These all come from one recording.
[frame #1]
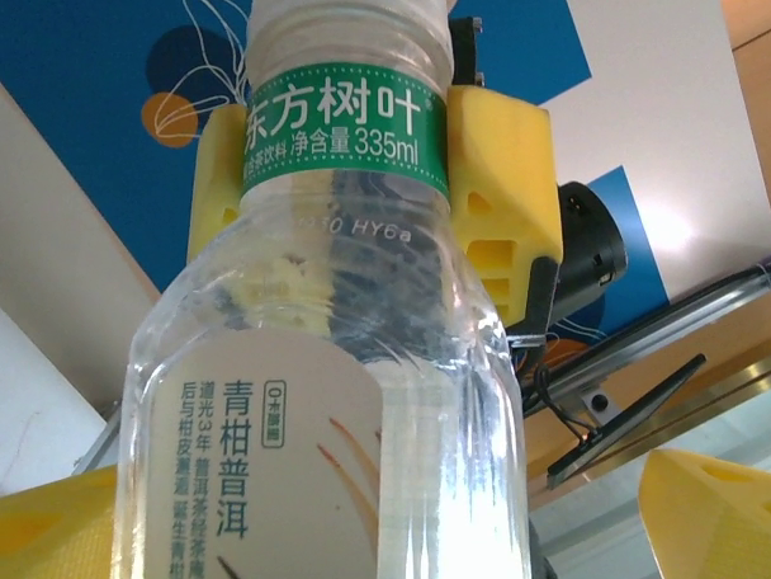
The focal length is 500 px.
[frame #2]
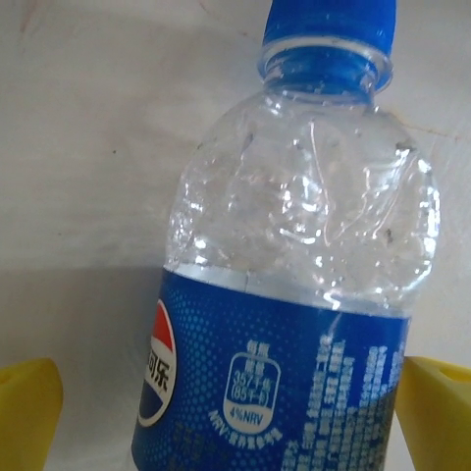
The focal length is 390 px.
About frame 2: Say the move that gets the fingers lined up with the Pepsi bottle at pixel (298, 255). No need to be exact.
Right: 0.01 metres; up: 0.04 metres
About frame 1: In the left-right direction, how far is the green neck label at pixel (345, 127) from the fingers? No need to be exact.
Left: 0.01 metres
